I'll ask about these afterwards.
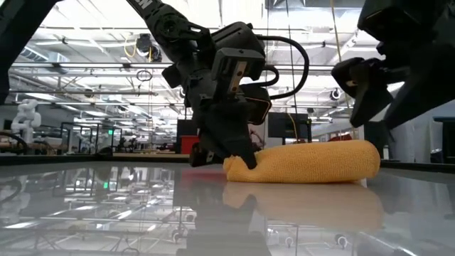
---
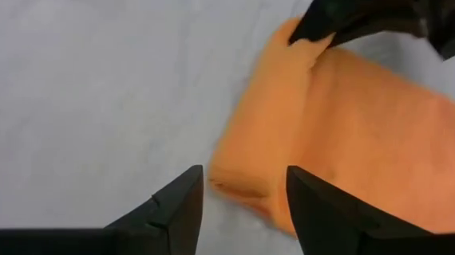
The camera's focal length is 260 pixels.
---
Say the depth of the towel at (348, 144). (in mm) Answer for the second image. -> 193 mm
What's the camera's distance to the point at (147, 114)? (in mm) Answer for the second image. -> 181 mm
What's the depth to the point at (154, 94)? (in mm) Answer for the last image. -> 187 mm
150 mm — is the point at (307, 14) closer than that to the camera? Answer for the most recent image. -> no
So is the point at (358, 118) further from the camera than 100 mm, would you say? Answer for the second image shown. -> yes
